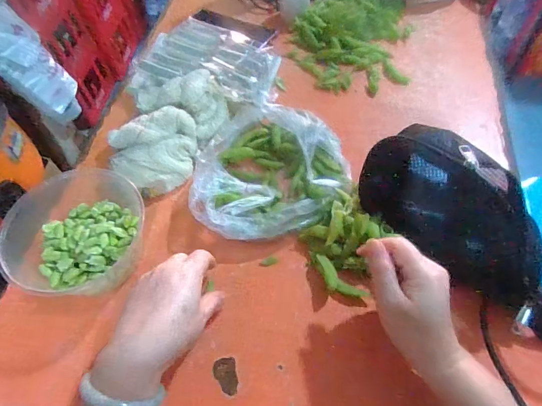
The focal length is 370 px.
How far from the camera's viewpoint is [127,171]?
475 mm

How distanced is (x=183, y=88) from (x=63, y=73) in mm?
864

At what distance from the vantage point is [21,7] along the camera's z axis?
3.850ft

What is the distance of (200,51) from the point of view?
22.71 inches

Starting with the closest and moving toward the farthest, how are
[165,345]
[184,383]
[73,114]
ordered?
1. [165,345]
2. [184,383]
3. [73,114]

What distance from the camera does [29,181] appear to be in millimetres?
1097

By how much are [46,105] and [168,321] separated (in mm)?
1089

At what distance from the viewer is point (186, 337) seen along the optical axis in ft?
1.038

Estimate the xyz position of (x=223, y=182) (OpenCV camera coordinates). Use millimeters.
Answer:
(-57, -25, 457)

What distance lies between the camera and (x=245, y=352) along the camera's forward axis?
0.382 metres

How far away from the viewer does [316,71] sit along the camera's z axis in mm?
600

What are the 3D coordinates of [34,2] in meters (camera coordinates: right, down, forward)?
(-0.774, -0.657, 1.228)

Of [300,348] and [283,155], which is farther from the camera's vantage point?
[283,155]

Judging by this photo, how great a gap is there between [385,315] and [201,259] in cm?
17.6

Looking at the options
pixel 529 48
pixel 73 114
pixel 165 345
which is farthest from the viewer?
pixel 529 48

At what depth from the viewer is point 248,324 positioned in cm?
39.8

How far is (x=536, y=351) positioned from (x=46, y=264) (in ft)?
1.696

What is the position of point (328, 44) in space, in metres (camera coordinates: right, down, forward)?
(0.096, -0.265, 0.628)

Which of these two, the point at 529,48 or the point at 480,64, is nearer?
the point at 480,64

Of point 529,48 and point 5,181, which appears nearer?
point 5,181

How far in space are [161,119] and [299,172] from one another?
189 millimetres

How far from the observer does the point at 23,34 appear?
1033 mm

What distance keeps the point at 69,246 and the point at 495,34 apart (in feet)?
6.947
